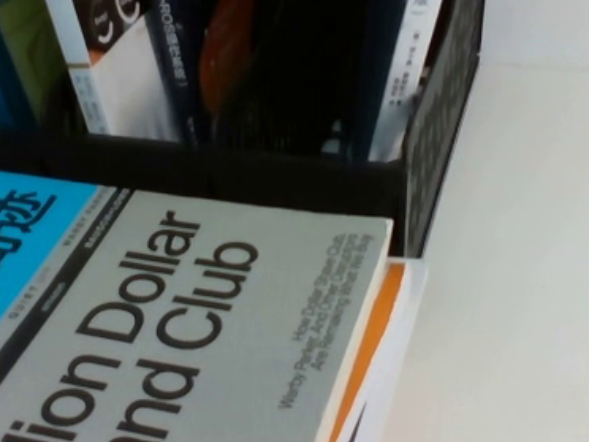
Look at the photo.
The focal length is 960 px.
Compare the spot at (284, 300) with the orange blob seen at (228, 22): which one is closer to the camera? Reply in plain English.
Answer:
The nearer to the camera, of the spot at (284, 300) and the orange blob seen at (228, 22), is the spot at (284, 300).
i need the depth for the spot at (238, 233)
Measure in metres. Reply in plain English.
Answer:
Relative to the camera, the spot at (238, 233) sits at a depth of 0.372 m.
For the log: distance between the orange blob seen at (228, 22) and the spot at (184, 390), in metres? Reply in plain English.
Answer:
The straight-line distance between the orange blob seen at (228, 22) and the spot at (184, 390) is 0.263 m.
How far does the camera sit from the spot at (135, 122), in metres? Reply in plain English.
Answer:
The photo places the spot at (135, 122) at a depth of 0.470 m.
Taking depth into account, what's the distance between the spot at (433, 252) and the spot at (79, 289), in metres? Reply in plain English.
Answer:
The vector from the spot at (433, 252) to the spot at (79, 289) has a length of 0.202 m.
